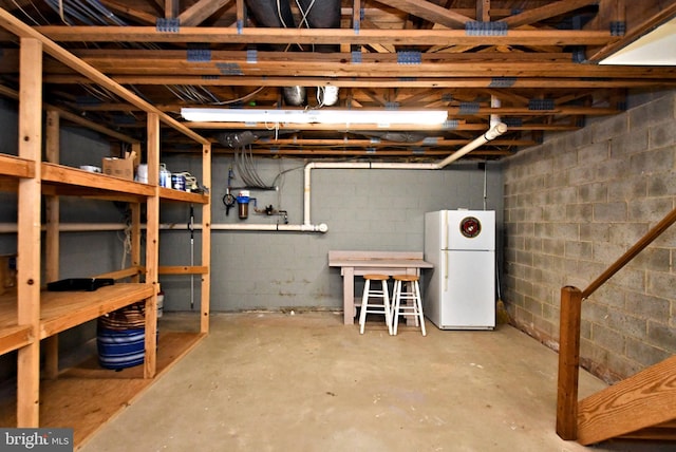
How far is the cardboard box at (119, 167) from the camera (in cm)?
231.4
